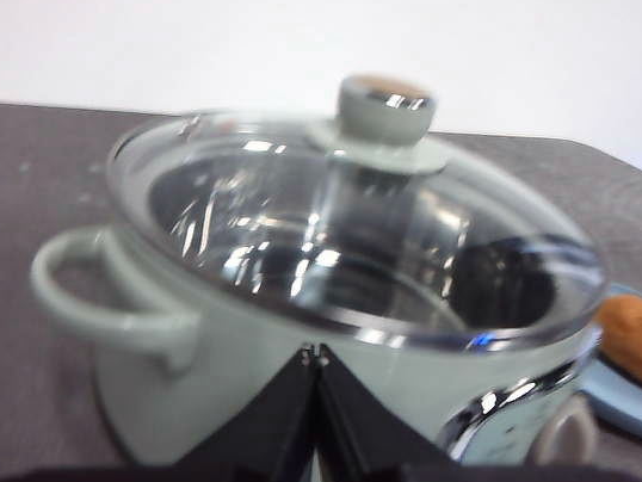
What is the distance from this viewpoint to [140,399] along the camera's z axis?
23.2cm

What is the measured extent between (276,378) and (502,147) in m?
0.938

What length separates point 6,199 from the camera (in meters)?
0.460

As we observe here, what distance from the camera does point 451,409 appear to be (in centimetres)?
19.8

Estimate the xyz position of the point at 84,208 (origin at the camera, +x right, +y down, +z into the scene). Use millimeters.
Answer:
(-207, -29, 473)

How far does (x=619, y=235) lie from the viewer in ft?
2.291

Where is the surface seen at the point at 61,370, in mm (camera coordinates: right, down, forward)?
(-150, 75, 312)

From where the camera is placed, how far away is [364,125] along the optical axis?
0.244 metres

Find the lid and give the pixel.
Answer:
(377, 204)

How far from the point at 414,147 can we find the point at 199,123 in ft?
0.425

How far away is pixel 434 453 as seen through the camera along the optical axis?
0.083 meters

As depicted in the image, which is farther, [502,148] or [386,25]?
[502,148]

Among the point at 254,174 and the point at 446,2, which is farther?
the point at 446,2

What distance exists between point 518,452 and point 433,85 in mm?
775

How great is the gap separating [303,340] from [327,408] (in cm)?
8.2

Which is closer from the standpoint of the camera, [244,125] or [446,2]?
[244,125]

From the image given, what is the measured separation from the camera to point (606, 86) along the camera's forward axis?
1.034m

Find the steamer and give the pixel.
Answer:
(282,359)

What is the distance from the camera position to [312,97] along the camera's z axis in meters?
0.832
